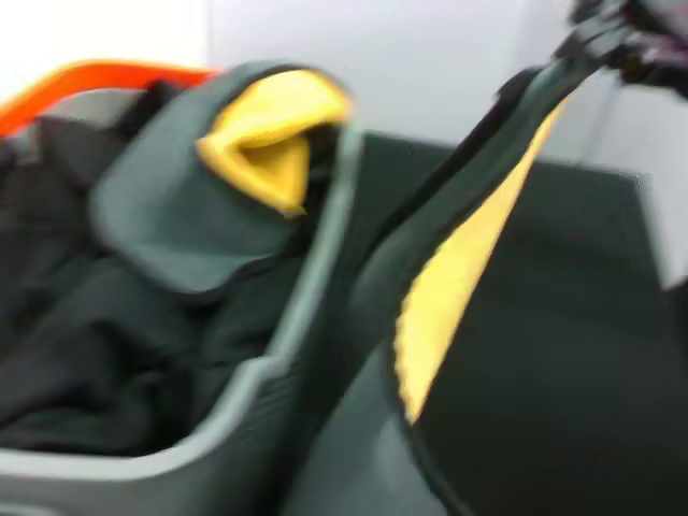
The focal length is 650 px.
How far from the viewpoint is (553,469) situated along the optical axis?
51.9cm

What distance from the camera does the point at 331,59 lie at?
0.834 m

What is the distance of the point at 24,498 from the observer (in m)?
0.290

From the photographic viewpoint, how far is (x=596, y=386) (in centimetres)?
59.1

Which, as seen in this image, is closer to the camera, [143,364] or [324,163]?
[143,364]

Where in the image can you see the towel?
[462,280]

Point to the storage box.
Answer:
[270, 376]

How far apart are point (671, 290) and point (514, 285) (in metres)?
0.171

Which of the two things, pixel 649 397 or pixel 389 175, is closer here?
pixel 649 397

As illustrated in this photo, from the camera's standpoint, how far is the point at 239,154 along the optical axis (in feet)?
1.418

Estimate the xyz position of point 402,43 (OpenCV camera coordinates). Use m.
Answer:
(0.081, -0.271, 0.817)

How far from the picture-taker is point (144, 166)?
44.1cm

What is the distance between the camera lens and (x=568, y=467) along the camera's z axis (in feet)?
1.715

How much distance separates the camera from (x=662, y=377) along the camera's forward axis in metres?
0.613

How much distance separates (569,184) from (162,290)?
1.939 ft

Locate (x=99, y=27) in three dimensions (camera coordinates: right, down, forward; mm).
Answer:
(-215, -213, 600)

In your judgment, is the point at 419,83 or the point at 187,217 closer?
the point at 187,217

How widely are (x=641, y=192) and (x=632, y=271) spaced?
160 mm

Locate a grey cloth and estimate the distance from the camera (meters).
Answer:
(162,215), 0.428 meters

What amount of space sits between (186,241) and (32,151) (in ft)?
0.552
